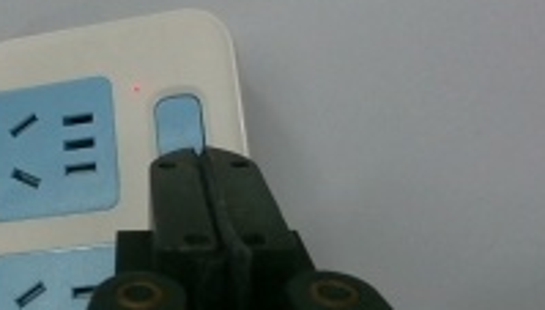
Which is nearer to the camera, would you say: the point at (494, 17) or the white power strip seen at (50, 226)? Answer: The white power strip seen at (50, 226)
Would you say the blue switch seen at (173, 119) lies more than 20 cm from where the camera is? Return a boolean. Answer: False
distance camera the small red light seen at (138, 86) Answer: 14.4 cm
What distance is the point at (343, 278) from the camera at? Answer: 7.8 cm
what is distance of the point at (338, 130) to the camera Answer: 17.3 cm
